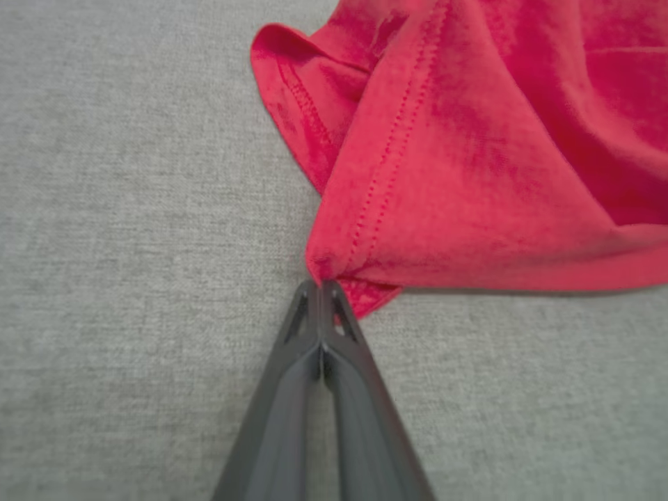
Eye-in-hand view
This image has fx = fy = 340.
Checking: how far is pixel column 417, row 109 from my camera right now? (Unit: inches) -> Roughly 4 in.
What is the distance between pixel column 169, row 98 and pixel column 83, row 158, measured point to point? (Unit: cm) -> Roughly 4 cm.
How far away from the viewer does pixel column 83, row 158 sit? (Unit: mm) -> Roughly 107 mm.
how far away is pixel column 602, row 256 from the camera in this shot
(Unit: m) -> Roughly 0.11 m.
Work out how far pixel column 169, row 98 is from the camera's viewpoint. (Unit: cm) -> Roughly 13 cm.
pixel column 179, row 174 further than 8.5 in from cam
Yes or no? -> No.
